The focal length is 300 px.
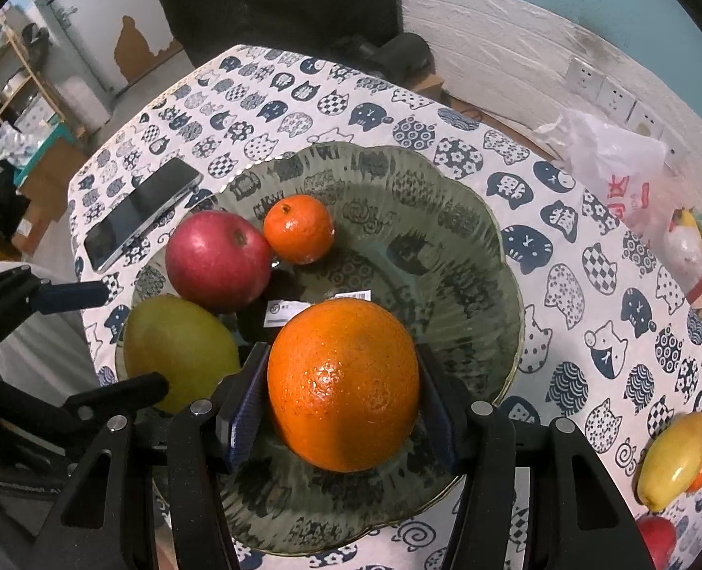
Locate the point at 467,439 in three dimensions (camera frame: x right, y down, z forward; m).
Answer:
(0.031, 0.041, 0.066)

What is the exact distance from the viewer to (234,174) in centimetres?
28.1

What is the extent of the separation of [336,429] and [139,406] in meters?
0.10

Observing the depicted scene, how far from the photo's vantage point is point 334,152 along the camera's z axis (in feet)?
0.82

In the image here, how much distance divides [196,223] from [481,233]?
0.16 metres

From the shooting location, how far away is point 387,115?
25.2cm

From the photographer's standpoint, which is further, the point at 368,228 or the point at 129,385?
the point at 368,228

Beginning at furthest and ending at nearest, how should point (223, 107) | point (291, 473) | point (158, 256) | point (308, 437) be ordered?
1. point (223, 107)
2. point (158, 256)
3. point (291, 473)
4. point (308, 437)

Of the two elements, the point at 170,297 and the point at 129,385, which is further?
the point at 170,297

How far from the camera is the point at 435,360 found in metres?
0.10

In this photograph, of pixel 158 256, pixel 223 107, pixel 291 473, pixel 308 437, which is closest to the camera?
pixel 308 437

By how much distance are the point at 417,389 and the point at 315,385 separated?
0.111 ft

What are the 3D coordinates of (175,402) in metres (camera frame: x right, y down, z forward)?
(-0.096, 0.065, 0.134)

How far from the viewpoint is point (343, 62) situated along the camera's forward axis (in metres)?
0.64

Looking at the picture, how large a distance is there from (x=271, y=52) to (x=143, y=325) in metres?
0.44

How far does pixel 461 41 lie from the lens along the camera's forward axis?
0.56 m

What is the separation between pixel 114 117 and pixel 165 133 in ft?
6.21

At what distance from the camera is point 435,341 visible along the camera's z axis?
0.534 ft

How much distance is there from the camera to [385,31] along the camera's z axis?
62.2cm

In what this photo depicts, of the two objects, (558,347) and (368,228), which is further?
(368,228)

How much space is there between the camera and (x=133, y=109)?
1263mm

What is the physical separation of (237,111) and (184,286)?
0.28 metres

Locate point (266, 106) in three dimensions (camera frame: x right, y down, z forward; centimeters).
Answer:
(-10.4, -22.1, 31.2)
